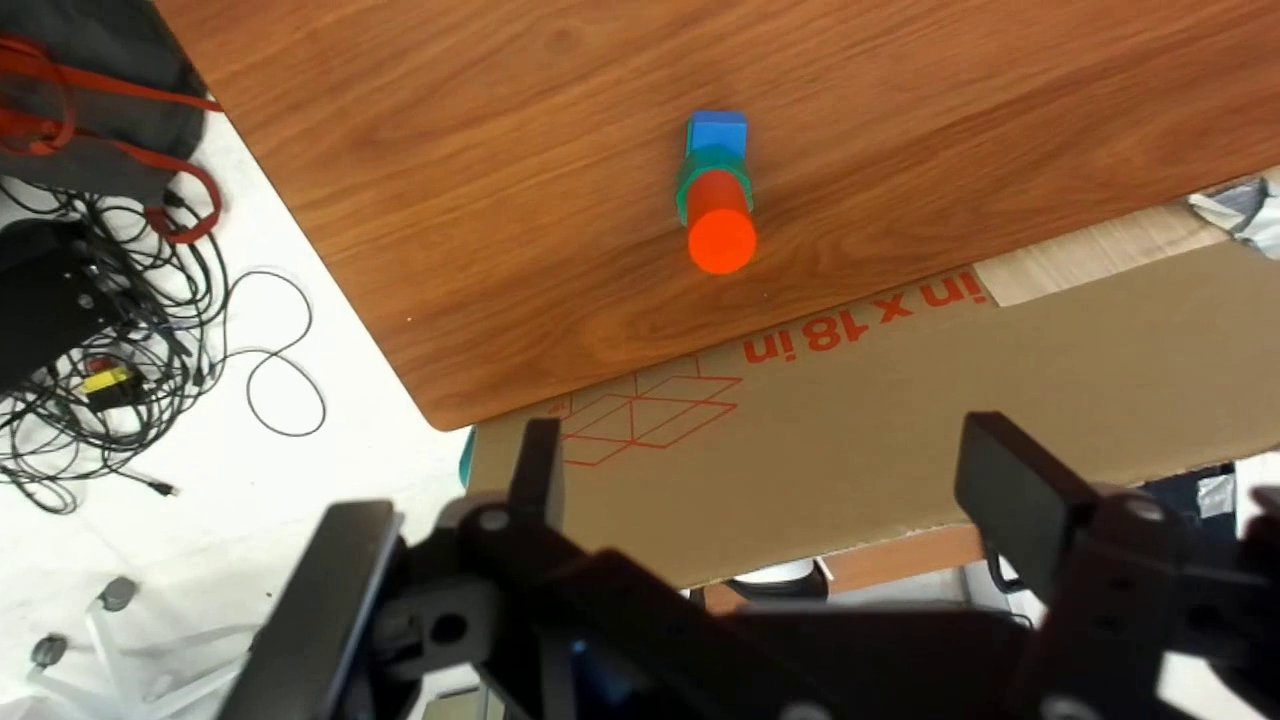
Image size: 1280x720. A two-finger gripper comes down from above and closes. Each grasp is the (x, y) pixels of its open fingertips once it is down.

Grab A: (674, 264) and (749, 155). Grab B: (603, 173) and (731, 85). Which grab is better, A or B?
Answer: A

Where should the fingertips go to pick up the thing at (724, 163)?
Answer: [[666, 204], [773, 204]]

